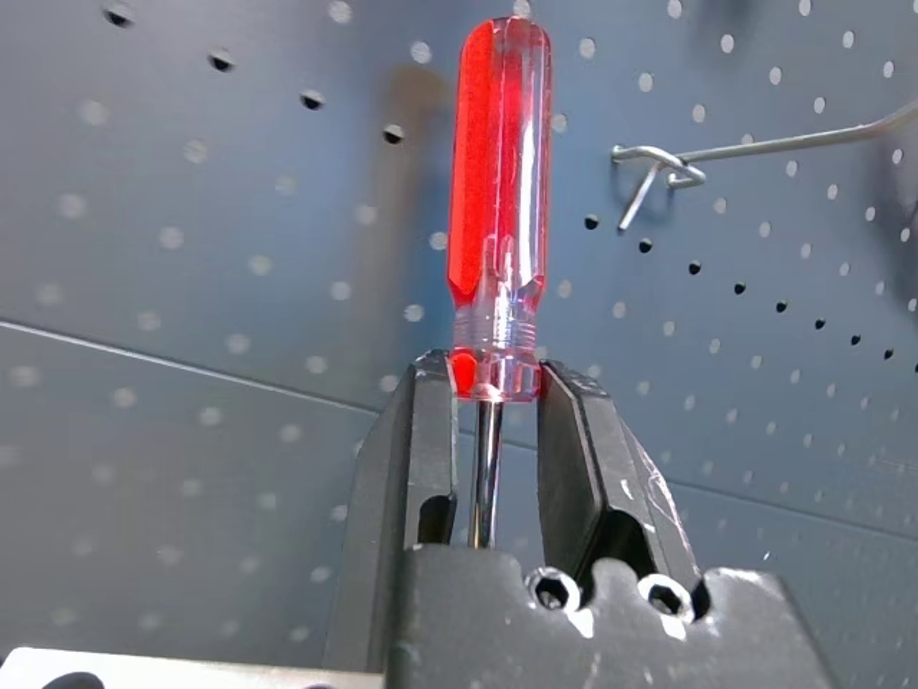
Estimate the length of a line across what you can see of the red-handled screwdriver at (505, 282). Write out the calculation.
Actual size ≈ 3.0 cm
Endpoints: (447, 280), (542, 284)
Size in the image = √((542 - 447)² + (284 - 280)²) = 95 px
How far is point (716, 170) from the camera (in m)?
0.214
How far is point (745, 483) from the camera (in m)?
0.251
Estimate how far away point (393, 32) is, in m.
0.169
